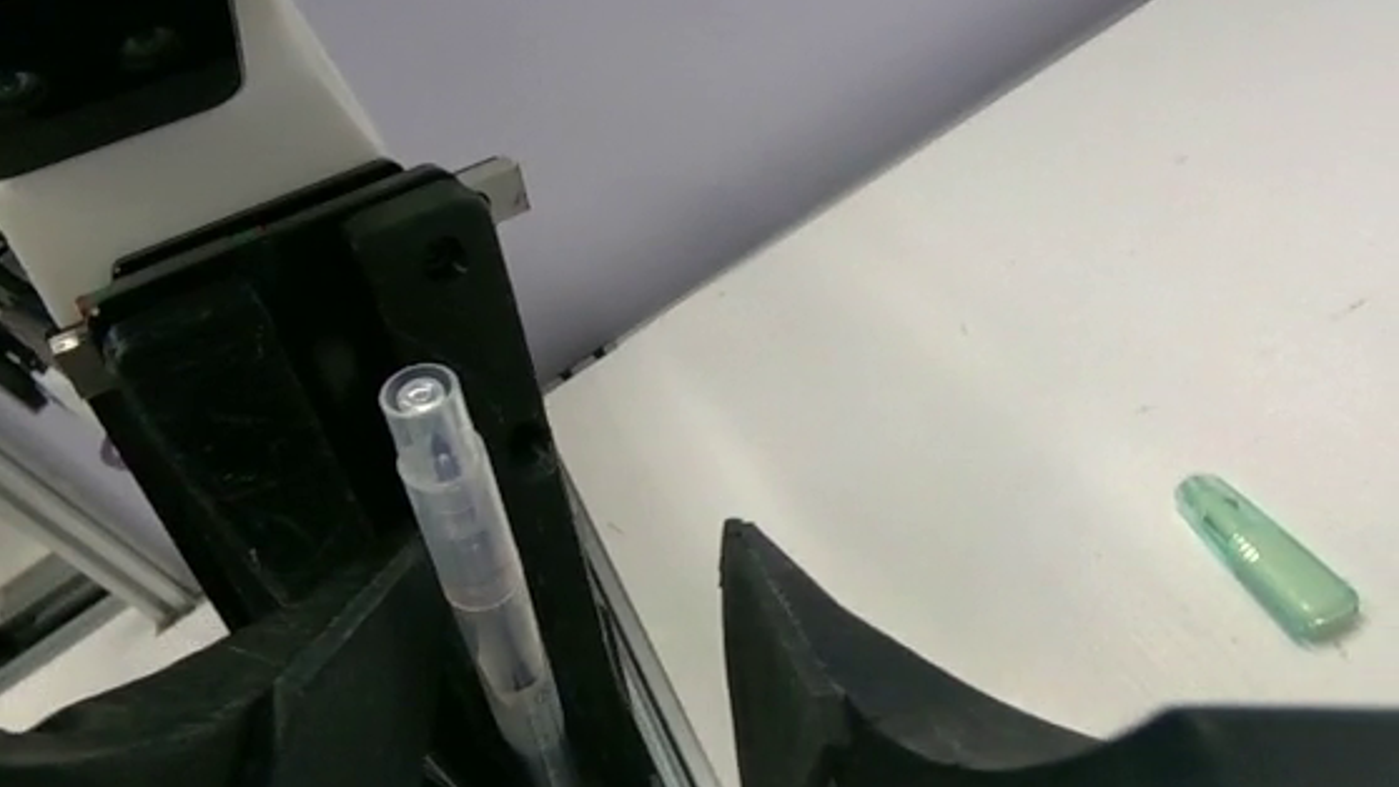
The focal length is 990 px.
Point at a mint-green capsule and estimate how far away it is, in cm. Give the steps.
Location: (1267, 555)
Opposite edges: (1186, 478), (1342, 634)
Size in pixels = √((1342 - 1186)² + (634 - 478)²) = 221 px
True size ≈ 8.6 cm
Distance = focal length × true size / size in pixels = 990 × 8.6 / 221 = 38.5 cm
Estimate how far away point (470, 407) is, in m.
0.16
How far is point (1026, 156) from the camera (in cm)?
64.8
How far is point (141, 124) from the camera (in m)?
0.14
